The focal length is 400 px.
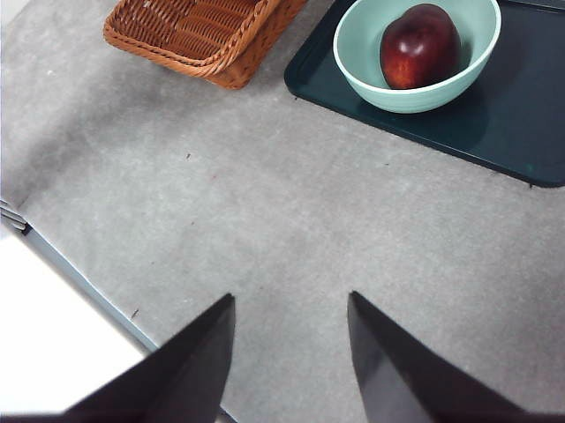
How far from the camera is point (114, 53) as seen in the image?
20.47 inches

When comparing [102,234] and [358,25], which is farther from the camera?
[102,234]

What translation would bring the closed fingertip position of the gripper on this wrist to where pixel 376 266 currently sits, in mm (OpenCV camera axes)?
(64, 12, 173)

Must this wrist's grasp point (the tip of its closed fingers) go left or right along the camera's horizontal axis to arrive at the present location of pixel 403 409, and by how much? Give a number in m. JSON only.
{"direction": "right", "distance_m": 0.021}

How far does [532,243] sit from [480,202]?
0.043 meters

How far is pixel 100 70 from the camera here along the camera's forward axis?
0.514 m

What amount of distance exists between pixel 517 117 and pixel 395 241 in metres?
0.133

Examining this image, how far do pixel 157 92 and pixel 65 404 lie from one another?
326 mm

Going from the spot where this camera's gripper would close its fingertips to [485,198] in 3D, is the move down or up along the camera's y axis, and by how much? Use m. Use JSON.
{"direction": "up", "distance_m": 0.038}

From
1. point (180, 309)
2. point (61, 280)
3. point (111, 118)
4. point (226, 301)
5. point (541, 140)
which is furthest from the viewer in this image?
point (111, 118)

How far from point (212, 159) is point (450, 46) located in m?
0.229

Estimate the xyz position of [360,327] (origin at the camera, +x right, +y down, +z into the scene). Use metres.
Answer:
(0.018, 0.030, 0.102)

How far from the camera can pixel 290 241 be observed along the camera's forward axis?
32.7 centimetres

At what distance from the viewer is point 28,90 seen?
0.550m

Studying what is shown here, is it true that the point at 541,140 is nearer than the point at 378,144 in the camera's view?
Yes

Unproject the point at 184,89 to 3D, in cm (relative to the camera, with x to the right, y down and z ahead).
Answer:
(-11.8, -13.6, 44.7)

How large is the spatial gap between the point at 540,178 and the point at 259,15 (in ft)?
0.871

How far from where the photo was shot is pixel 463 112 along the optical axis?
1.055 ft

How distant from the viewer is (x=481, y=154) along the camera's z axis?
0.300m

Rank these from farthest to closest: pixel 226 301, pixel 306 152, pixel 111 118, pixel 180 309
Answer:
pixel 111 118 > pixel 306 152 > pixel 180 309 > pixel 226 301

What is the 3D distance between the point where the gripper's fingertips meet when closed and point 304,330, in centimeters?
18.1

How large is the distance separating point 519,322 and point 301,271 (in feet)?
0.493

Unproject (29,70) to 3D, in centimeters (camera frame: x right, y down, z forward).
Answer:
(-37.3, -20.2, 57.2)

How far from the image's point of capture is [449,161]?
0.312 m

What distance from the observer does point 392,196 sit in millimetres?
315

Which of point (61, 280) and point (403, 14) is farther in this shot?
point (61, 280)

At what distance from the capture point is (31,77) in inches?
22.12
